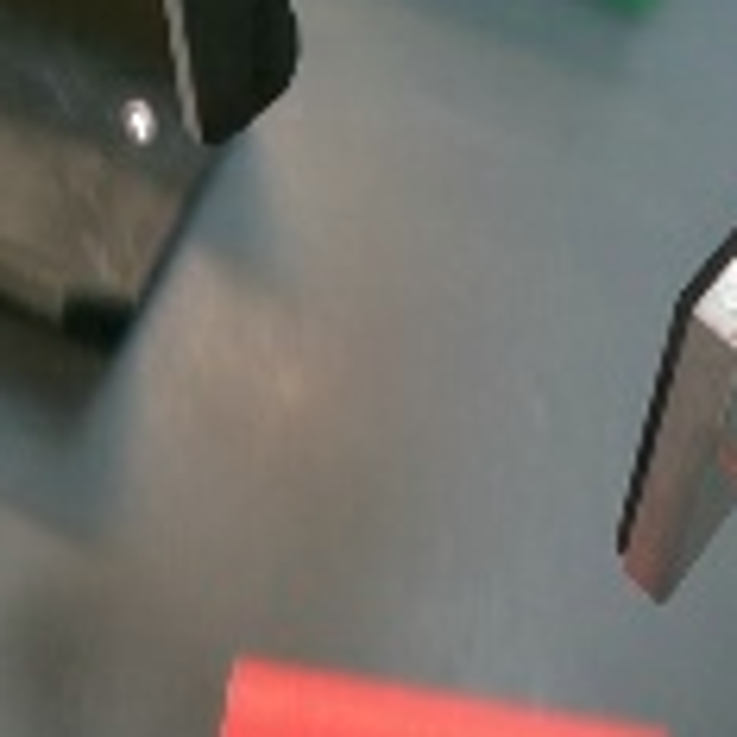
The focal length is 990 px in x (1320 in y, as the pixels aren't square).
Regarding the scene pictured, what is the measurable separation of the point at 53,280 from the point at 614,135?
19.0 cm

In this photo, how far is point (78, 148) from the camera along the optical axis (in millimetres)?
313

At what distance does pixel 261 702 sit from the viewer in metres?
0.216

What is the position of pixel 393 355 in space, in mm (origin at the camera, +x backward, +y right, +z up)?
(-290, 8, 2)

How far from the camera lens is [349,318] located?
0.972 ft

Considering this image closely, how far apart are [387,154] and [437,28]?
5.2 centimetres

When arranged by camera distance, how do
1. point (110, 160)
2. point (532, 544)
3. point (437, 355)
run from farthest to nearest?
point (110, 160), point (437, 355), point (532, 544)

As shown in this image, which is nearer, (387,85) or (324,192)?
(324,192)

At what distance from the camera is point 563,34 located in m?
0.361

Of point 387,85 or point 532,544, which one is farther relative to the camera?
point 387,85

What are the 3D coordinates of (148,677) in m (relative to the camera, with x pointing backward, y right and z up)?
(-0.241, -0.055, -0.058)

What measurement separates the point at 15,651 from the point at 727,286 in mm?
193

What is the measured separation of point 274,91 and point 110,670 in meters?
0.124

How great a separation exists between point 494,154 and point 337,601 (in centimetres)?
13.5

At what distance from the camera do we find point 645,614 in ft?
0.838

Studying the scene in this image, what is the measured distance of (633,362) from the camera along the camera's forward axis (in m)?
0.294

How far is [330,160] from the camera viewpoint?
1.070ft

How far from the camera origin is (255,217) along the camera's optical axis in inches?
12.31

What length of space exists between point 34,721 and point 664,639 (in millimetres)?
159

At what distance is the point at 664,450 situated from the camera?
0.406ft

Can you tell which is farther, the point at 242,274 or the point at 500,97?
the point at 500,97

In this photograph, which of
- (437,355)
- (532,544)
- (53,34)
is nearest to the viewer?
(532,544)

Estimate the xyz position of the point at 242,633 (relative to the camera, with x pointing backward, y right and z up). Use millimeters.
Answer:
(-248, -32, -51)
